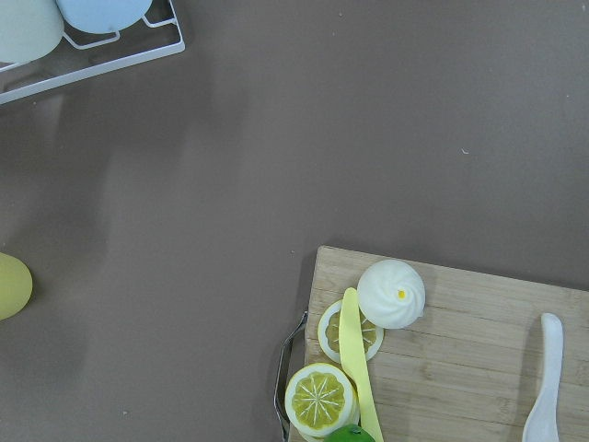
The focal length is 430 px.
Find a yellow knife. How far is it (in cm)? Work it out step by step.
Position in the image: (354, 366)
Edges: (343, 369), (367, 364)
Size in pixels = √((367 - 343)² + (369 - 364)²) = 25 px
Physical size ≈ 2.1 cm
Depth = focal length · physical size / size in pixels = 430 · 2.1 / 25 = 36.1 cm
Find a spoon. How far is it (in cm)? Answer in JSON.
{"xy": [540, 428], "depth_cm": 37.2}
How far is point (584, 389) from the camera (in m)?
0.390
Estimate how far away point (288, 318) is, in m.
0.397
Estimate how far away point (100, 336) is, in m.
0.385
